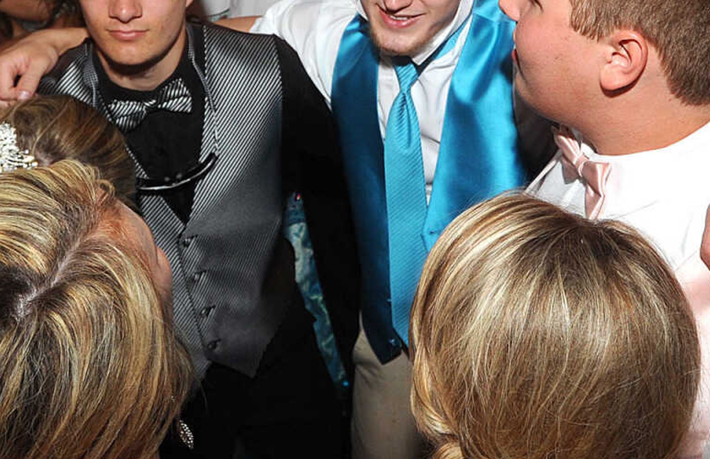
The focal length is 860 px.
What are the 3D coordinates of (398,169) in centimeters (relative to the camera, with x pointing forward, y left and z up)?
(192, -9, 14)

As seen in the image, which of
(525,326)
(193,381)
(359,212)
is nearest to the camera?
(525,326)

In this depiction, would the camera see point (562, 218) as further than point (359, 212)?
No

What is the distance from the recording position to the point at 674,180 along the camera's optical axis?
1.35 m

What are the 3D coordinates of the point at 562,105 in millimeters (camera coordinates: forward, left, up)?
(1386, -322, 197)

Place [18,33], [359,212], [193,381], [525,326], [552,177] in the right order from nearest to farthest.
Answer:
[525,326]
[193,381]
[552,177]
[359,212]
[18,33]

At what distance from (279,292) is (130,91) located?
567mm

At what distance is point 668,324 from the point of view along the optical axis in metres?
0.96

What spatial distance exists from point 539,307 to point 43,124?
95 cm

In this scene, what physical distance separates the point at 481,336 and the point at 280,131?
1.10 metres

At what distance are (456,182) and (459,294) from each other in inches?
37.6

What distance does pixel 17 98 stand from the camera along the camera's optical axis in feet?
5.69

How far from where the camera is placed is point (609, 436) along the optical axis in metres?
0.93

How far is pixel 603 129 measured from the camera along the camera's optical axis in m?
1.38

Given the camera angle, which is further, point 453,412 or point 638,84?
point 638,84

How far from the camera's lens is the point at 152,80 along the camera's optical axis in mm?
1856

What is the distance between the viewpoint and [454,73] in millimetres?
1901

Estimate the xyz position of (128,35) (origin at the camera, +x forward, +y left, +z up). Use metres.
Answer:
(1.77, 0.48, 0.41)

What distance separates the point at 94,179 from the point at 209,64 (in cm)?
79

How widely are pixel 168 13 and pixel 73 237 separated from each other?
3.16 ft

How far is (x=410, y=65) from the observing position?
1895 mm

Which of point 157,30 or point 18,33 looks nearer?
point 157,30

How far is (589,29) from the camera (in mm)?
1299
